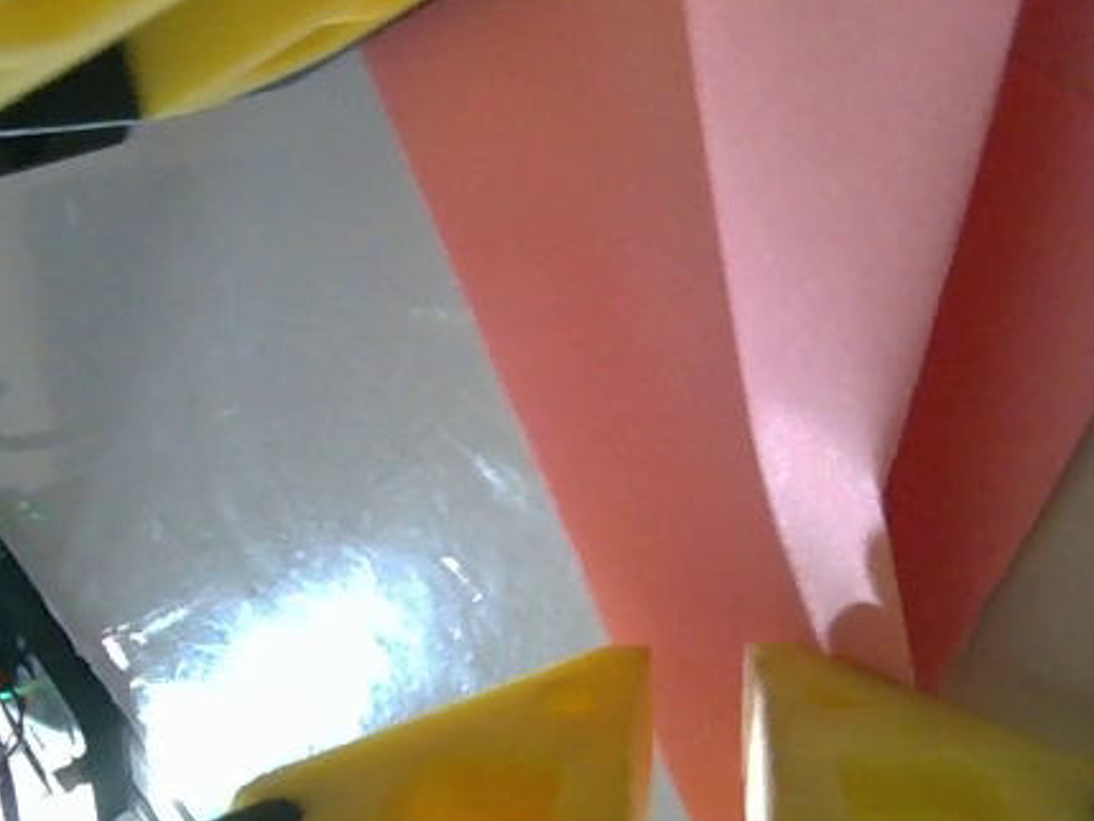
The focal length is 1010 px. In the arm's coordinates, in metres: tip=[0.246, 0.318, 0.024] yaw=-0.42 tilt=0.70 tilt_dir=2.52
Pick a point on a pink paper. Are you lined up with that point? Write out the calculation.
Pink paper: pixel (1087, 207)
Where the gripper would land, going straight down: (778, 634)
Offset right in the image ≈ 0.026 m
Offset up in the image ≈ 0.048 m
Image right, in the arm's axes = (cos(yaw), sin(yaw)) = (cos(-0.42), sin(-0.42)) = (0.913, -0.408)
Image up, in the arm's axes = (-sin(yaw), cos(yaw)) = (0.408, 0.913)
Move = offset right * image right + offset up * image up = 0.026 * (0.913, -0.408) + 0.048 * (0.408, 0.913) = (0.043, 0.033) m
Goal = tip + move = (0.246, 0.318) + (0.043, 0.033) = (0.289, 0.351) m
Length of the move = sqrt(0.043^2 + 0.033^2) = 0.054 m
Lined up (within 0.02 m)? 0.054 >= 0.02, so no
